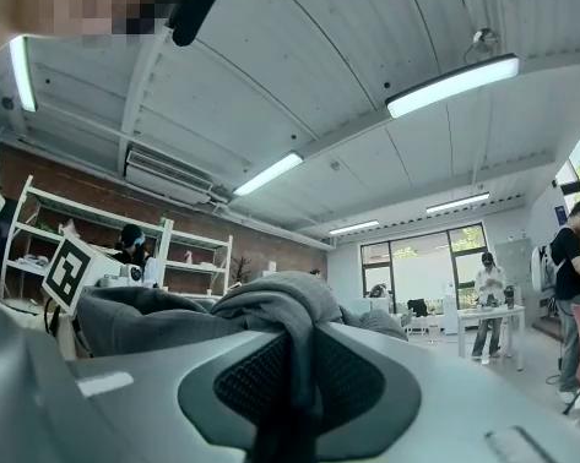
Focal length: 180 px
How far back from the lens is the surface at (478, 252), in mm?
Its depth is about 3213 mm.
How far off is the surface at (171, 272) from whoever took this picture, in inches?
The camera is 109.7 in from the surface at (171, 272).
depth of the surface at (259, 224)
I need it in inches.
The surface at (259, 224) sits about 153.1 in away.
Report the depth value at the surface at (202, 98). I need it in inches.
62.2 in, roughly.
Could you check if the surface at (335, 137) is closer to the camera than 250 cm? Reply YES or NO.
YES
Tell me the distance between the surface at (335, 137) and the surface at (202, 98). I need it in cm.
Best guess: 145.5 cm.
